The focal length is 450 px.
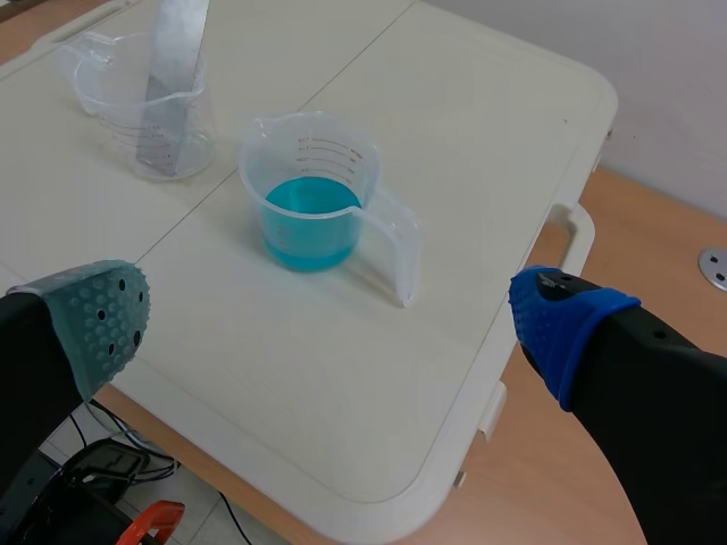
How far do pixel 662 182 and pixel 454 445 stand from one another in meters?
0.675

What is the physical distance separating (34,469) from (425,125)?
0.523 m

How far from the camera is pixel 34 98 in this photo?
1.326 feet

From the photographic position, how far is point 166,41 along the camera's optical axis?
0.334 meters

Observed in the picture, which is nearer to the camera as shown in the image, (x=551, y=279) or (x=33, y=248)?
(x=551, y=279)

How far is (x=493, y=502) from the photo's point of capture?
0.462 meters

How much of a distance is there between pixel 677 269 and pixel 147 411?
747mm

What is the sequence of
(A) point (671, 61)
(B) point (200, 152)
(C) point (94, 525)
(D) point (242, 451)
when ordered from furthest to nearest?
(A) point (671, 61), (C) point (94, 525), (B) point (200, 152), (D) point (242, 451)

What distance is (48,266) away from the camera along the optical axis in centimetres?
32.3

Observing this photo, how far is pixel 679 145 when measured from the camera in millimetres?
676

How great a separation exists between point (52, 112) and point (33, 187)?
87 millimetres

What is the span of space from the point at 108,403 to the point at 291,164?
0.675ft

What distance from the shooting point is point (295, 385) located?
29.8cm

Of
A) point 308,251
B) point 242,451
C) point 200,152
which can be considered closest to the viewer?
point 242,451

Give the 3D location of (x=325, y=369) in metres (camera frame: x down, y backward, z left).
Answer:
(0.068, -0.305, 0.031)

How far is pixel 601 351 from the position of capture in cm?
8.4

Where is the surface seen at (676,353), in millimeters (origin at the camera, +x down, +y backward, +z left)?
(13, -68, -47)

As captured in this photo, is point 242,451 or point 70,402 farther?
point 242,451

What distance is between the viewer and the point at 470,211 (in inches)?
15.29

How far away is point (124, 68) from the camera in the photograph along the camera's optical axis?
357 mm

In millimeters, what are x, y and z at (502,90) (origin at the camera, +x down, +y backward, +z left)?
(-193, -475, -142)

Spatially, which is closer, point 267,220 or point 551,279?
point 551,279

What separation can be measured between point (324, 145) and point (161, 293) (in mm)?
160
